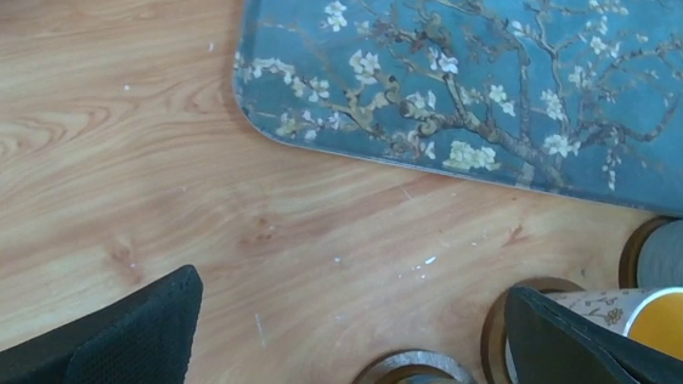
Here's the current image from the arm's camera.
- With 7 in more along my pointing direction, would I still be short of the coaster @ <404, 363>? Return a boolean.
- False
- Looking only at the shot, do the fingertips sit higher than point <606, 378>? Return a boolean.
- True
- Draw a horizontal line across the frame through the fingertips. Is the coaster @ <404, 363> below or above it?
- Below
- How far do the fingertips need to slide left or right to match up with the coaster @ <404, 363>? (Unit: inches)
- 1.3 in right
